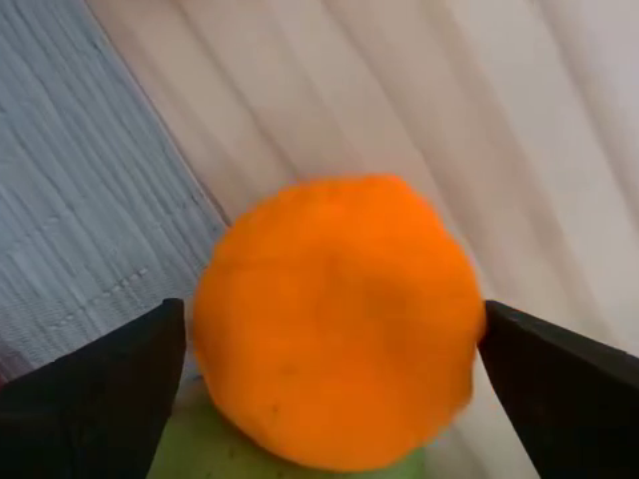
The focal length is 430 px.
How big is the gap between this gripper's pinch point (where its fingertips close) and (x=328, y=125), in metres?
0.064

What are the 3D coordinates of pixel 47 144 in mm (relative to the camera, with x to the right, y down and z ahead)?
(-89, -31, 136)

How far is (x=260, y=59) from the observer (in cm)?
13.5

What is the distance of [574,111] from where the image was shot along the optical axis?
14.4cm

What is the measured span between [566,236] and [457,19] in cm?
8.1

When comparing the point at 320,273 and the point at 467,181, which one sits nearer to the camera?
the point at 320,273

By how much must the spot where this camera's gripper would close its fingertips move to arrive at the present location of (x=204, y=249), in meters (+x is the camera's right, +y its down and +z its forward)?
(-0.044, -0.016, 0.037)

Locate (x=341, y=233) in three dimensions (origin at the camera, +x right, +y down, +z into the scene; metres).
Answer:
(0.004, -0.001, 0.092)

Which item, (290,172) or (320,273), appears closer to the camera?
(320,273)

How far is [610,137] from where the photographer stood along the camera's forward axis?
146mm

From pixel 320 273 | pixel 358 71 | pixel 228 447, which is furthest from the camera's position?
pixel 358 71

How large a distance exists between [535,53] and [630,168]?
0.050 meters

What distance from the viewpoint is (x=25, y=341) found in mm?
149

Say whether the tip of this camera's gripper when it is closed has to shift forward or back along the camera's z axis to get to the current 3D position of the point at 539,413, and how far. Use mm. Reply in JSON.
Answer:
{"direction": "back", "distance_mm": 24}

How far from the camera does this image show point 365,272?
0.302ft

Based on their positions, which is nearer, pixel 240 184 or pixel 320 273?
pixel 320 273

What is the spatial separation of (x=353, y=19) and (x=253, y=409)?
0.381ft

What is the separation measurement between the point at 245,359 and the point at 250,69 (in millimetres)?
91

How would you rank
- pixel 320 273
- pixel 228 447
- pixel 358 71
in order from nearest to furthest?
1. pixel 320 273
2. pixel 228 447
3. pixel 358 71

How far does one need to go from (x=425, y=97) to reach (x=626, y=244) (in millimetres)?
87

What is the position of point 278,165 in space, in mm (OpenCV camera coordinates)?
(-14, -24, 142)

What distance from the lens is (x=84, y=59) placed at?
0.132 meters

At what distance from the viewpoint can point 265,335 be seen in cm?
9.3

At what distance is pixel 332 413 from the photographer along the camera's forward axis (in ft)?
0.317

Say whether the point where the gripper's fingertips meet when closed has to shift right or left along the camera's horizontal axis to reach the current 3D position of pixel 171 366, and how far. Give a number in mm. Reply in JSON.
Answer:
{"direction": "left", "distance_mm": 37}

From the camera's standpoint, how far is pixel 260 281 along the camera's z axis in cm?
9.2

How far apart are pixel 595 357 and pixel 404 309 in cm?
3.5
